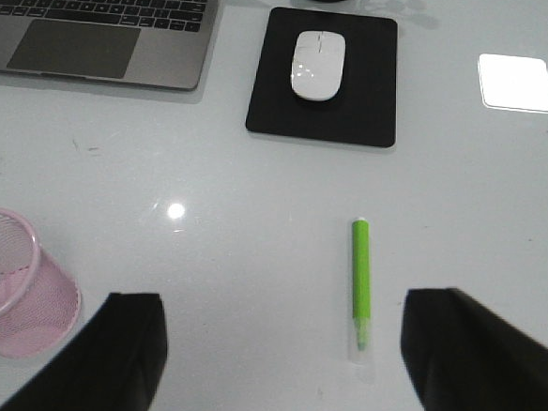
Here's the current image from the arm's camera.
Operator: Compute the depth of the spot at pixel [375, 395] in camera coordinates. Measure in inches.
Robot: 14.6 inches
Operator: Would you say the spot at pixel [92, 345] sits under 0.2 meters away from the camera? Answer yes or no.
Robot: Yes
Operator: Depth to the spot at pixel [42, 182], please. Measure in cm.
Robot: 46.6 centimeters
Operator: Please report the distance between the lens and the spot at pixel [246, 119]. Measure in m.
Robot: 0.508 meters
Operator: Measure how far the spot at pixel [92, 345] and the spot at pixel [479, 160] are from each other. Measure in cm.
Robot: 47.6 centimeters
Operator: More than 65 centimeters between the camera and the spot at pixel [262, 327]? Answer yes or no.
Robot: No
